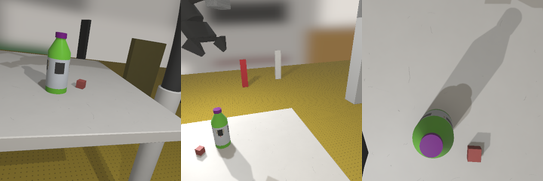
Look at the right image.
Identify the one closer to the camera: pixel x=521, y=5 or the bottle at x=433, y=133.
a: pixel x=521, y=5 b: the bottle at x=433, y=133
Answer: b
What is the direct line distance between the cube at x=474, y=154 and the bottle at x=433, y=133?
a: 0.076 metres b: 0.158 metres
Answer: b
Less than 0.6 metres from the camera: is that where pixel x=484, y=66 is?
a: No b: Yes
Answer: b
